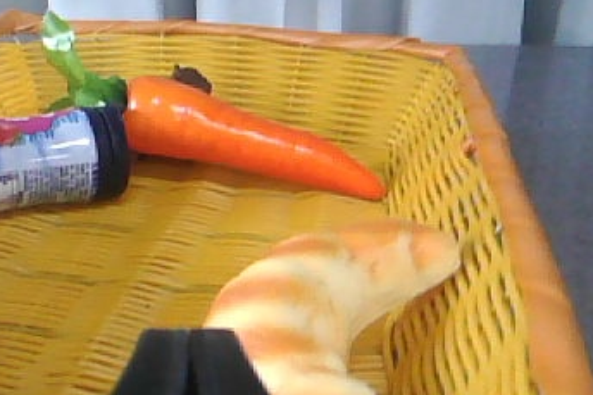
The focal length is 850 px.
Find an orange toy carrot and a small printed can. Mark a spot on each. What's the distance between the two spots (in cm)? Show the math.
Orange toy carrot: pixel (176, 121), depth ~ 43.0 cm
Small printed can: pixel (68, 156), depth ~ 40.1 cm
Gap across the image ~ 5.4 cm
Depth gap = 43.0 - 40.1 = 2.9 cm
Distance = sqrt(gap across the image**2 + depth gap**2) = sqrt(5.4**2 + 2.9**2) = 6.1 cm
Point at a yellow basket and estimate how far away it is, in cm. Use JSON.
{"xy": [481, 359], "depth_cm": 23.9}
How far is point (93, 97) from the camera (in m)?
0.436
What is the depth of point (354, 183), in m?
0.431
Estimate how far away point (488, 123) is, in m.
0.370
